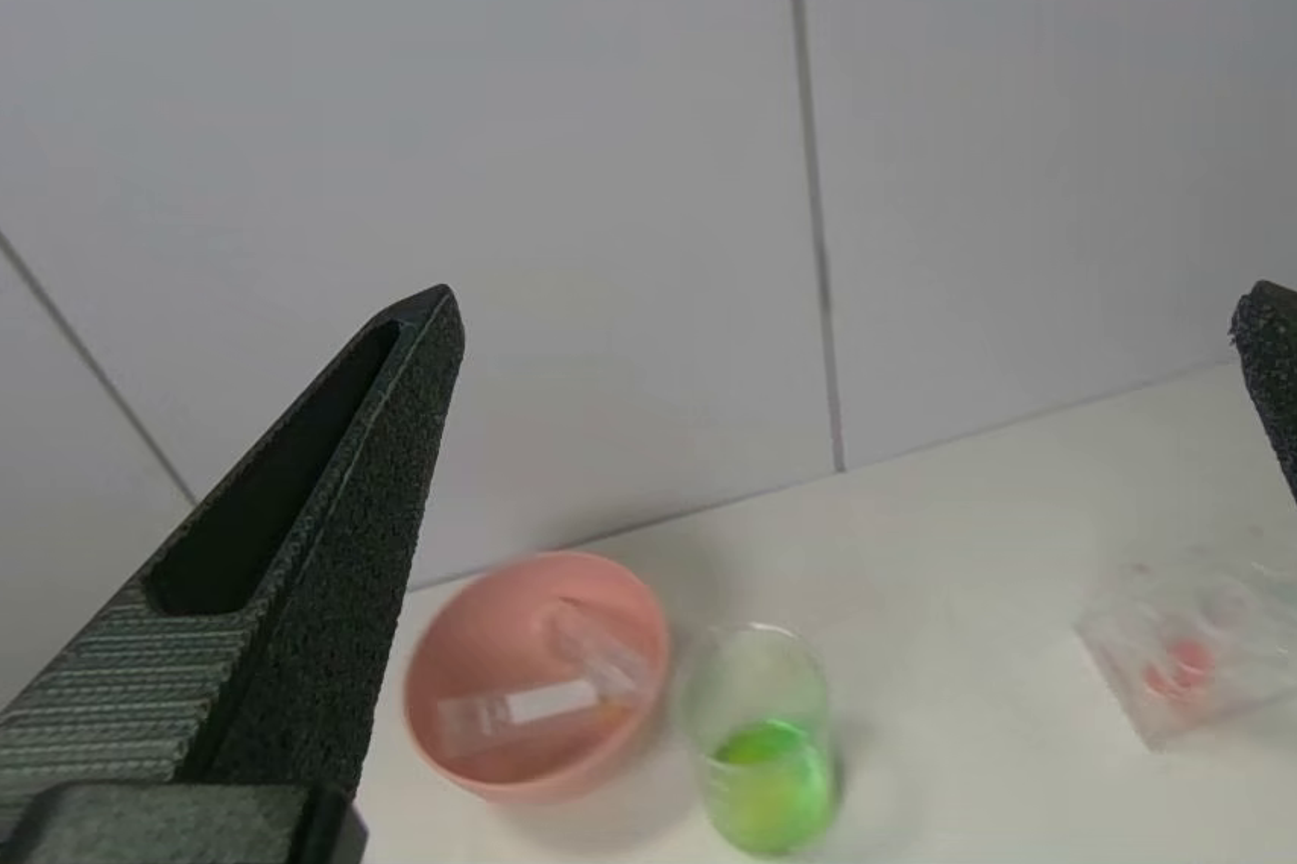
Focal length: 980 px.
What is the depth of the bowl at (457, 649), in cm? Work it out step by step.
True span ≈ 14.6 cm
Edges: (538, 554), (538, 800)
Span in the image = 800 − 554 = 246 px
Distance from the camera = focal length × true span / span in the image = 980 × 14.6 / 246 = 58.2 cm
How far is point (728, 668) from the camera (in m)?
0.616
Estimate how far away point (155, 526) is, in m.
0.584
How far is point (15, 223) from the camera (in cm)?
45.3
